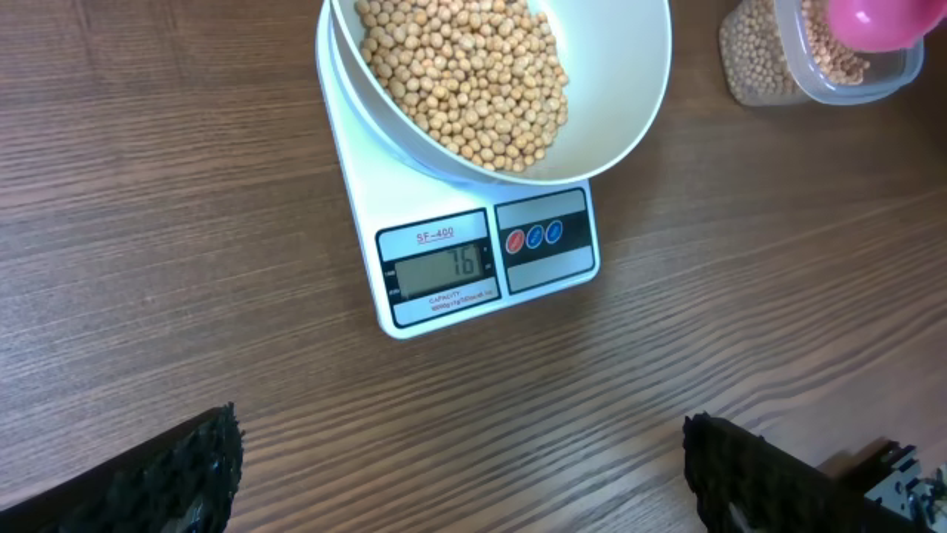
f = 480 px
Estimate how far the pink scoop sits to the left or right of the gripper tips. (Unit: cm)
right by 28.0cm
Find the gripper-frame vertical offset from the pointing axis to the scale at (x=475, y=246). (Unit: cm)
down by 4.0cm
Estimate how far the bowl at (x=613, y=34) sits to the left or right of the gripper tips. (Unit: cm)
right by 7.5cm
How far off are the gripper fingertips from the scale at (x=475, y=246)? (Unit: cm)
18.9cm
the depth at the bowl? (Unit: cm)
26.0cm
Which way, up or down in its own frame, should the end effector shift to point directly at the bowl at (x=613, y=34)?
up
